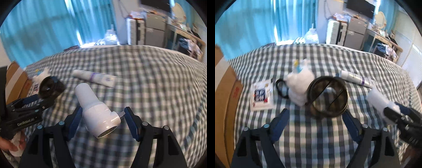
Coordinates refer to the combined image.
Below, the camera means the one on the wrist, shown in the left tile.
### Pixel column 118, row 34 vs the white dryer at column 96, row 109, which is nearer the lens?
The white dryer at column 96, row 109

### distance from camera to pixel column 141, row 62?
17.5 cm

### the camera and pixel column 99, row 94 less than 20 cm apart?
Yes

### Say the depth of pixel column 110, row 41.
112.4 cm

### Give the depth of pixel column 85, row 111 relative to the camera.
9.5 cm

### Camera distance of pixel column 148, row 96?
13.6 cm

